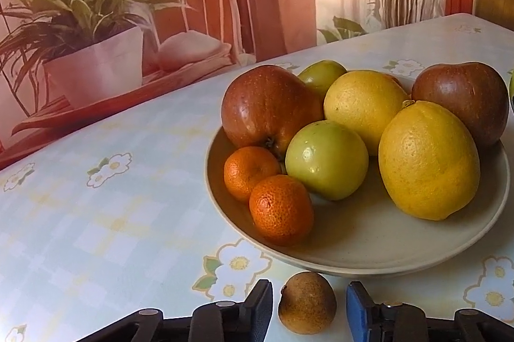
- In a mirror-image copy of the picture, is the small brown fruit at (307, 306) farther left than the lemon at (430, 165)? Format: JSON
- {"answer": "no"}
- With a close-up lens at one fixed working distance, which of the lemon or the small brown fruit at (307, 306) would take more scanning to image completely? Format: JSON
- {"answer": "the lemon"}
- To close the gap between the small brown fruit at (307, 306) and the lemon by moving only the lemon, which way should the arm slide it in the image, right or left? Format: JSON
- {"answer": "left"}
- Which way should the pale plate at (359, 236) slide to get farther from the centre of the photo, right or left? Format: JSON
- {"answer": "right"}
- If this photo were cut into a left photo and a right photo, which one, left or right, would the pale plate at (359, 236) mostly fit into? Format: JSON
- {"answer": "right"}
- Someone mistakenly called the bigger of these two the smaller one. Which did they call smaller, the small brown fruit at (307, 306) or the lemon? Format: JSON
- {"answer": "the lemon"}
